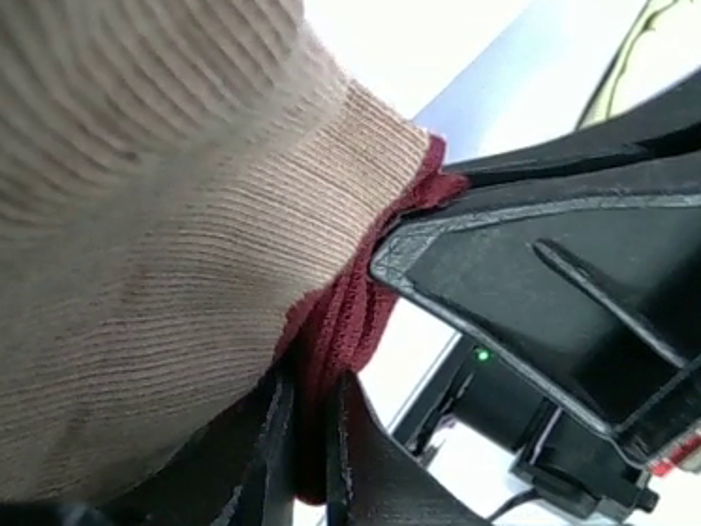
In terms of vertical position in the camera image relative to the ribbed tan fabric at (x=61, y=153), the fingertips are further down.
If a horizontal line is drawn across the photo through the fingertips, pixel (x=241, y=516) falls below it.
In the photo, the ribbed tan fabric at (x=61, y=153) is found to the left of the gripper.
